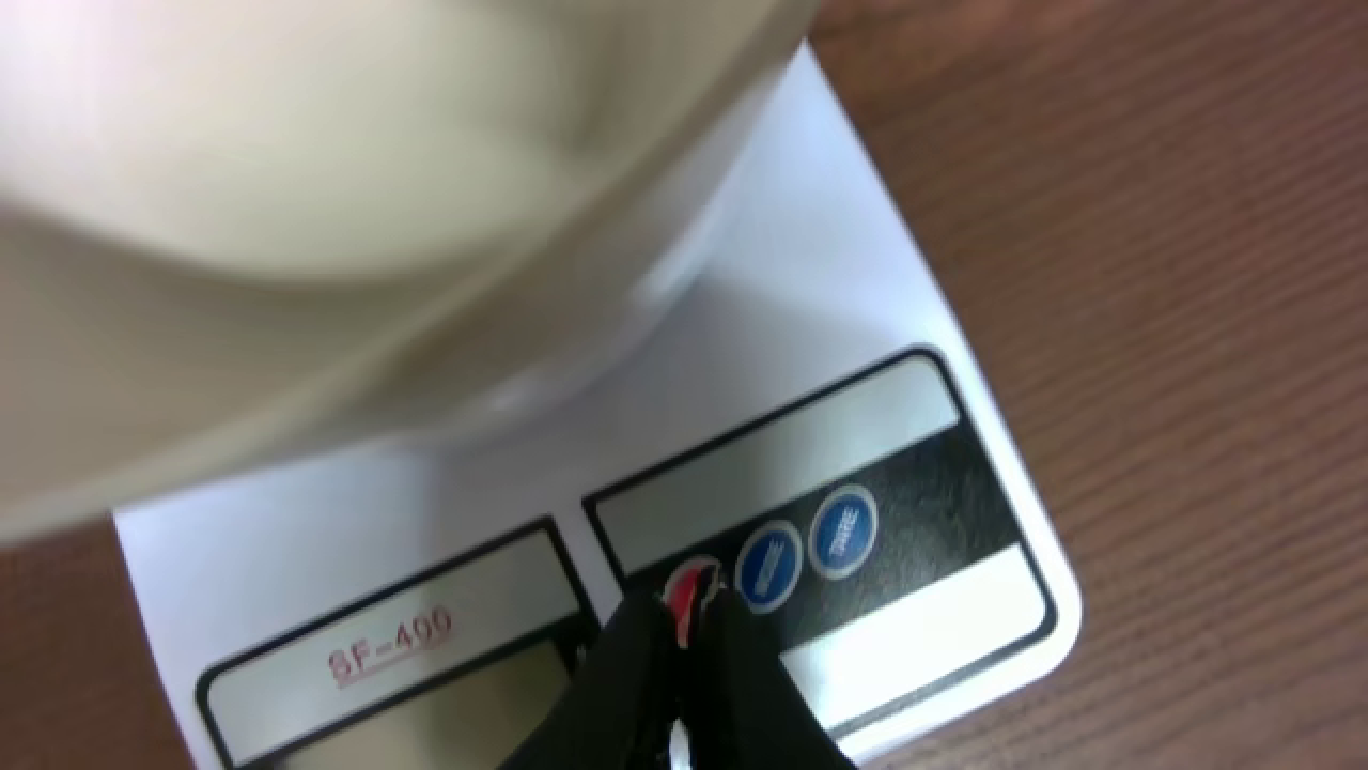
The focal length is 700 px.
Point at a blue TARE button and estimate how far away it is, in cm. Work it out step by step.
Pixel: (772, 552)
Opposite edges: (738, 556), (797, 575)
Apparent span = sqrt((797 - 738)^2 + (575 - 556)^2) = 62 px
Physical span ≈ 1.1 cm
Distance = focal length * physical span / apparent span = 700 * 1.1 / 62 = 12.4 cm
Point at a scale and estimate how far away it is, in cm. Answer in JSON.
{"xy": [381, 584], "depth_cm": 11.8}
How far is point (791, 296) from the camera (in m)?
0.122
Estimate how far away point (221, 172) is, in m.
0.117
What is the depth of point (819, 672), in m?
0.118
